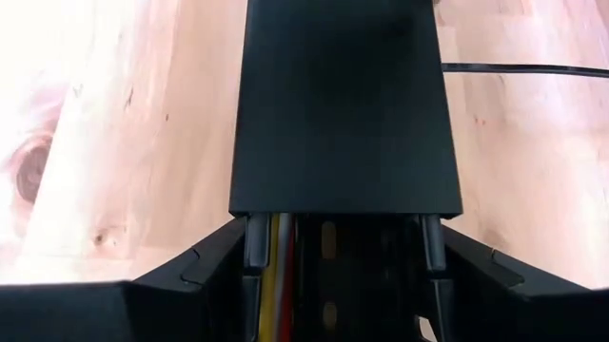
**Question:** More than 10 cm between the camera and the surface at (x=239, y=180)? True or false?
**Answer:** false

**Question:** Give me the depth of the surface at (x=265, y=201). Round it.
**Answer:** Roughly 7 cm from the viewpoint.

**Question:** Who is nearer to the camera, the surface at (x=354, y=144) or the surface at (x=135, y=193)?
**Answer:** Closer: the surface at (x=354, y=144)

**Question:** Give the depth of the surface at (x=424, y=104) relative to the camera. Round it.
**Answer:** Somewhere near 7 cm.

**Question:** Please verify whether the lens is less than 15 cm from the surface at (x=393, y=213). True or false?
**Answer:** true

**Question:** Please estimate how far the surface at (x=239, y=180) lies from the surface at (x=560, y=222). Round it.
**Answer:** ~14 cm

